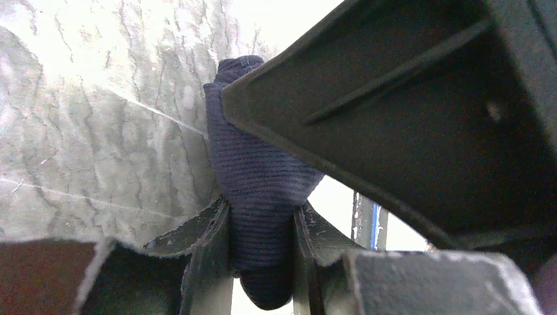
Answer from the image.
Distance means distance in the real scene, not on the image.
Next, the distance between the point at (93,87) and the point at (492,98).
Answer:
Around 12 cm.
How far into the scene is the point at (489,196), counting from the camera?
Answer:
Somewhere near 6 cm.
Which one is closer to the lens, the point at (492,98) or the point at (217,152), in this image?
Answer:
The point at (492,98) is the nearer one.
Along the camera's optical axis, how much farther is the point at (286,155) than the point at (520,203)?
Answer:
About 5 cm further away.
